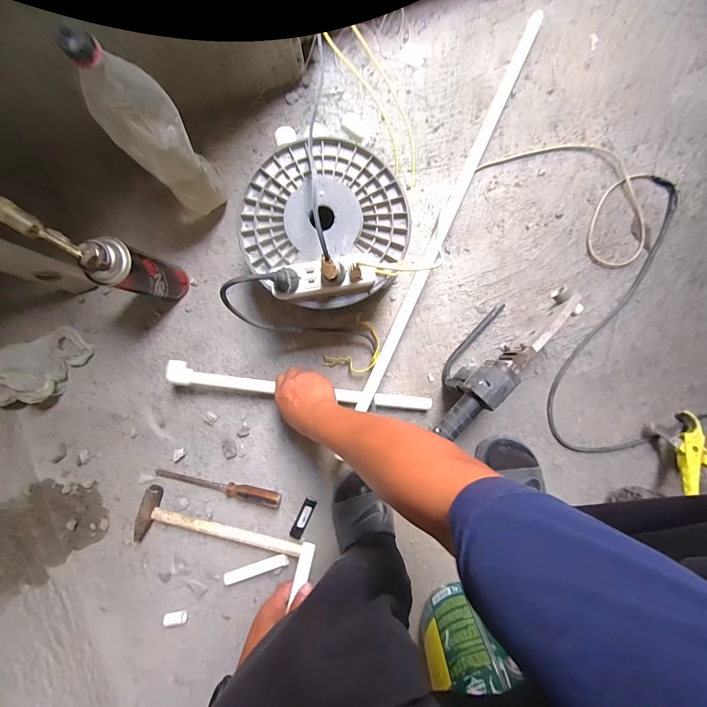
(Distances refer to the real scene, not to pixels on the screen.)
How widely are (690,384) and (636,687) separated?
702mm

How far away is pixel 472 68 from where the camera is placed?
602 mm

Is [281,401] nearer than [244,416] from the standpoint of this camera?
Yes

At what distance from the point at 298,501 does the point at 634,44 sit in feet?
3.450

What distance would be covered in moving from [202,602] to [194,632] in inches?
3.03

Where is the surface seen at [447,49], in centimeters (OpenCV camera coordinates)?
(17.3, -55.7, 60.3)

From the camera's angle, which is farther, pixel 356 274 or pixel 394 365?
pixel 394 365

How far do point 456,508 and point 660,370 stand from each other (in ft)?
2.047

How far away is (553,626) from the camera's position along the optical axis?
158 mm

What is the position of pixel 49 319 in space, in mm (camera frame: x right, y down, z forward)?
(-585, -66, 633)

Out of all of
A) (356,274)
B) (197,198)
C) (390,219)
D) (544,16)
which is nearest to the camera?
(356,274)

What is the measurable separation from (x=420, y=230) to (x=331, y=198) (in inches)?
8.34

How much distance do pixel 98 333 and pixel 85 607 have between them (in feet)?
1.757

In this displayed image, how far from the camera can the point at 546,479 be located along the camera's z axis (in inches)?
24.44

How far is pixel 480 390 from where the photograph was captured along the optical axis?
0.476 m

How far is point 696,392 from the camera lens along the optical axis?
60.6cm

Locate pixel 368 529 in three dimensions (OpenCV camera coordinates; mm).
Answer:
(26, 300, 562)

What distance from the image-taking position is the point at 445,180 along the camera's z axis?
0.603 meters

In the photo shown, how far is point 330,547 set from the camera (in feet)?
2.074

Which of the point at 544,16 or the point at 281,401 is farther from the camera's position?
the point at 544,16

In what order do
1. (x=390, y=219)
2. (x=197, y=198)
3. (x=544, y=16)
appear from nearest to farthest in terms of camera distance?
1. (x=390, y=219)
2. (x=197, y=198)
3. (x=544, y=16)

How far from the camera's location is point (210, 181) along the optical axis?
20.81 inches

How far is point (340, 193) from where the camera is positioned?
46.0 centimetres
